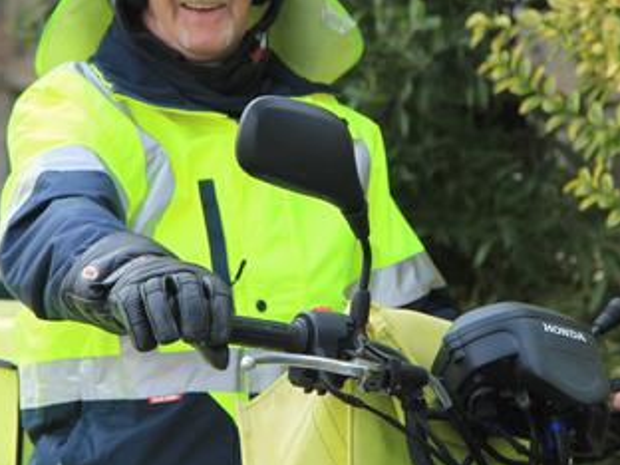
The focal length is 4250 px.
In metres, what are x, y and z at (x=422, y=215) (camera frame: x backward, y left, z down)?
(-11.93, -0.31, -0.05)

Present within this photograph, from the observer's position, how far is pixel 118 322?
17.9 ft

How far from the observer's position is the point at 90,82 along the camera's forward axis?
711cm

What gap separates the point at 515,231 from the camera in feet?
38.7

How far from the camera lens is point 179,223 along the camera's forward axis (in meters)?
6.83

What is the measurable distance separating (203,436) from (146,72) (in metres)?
0.89

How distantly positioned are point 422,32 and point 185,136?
4.60m

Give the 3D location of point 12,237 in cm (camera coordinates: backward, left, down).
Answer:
(-639, 45, 1)

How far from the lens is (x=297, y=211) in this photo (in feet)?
22.6

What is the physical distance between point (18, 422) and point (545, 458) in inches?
79.9

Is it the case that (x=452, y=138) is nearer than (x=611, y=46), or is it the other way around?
(x=611, y=46)

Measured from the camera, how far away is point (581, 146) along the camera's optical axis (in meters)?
9.65

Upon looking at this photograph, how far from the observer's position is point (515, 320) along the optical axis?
18.1 feet

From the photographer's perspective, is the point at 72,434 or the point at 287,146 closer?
the point at 287,146

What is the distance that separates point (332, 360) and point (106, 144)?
152 centimetres

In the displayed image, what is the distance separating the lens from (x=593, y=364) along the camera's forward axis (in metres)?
5.56

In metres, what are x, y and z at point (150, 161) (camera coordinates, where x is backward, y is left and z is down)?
(-6.91, 0.26, -0.11)

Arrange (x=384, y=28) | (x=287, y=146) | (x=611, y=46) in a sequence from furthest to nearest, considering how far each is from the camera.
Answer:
(x=384, y=28)
(x=611, y=46)
(x=287, y=146)

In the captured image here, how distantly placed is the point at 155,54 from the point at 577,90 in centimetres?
238

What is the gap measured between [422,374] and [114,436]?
1.16m

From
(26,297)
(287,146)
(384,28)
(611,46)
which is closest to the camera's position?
(287,146)

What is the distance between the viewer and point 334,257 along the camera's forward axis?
686 cm

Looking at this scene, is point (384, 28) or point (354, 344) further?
point (384, 28)
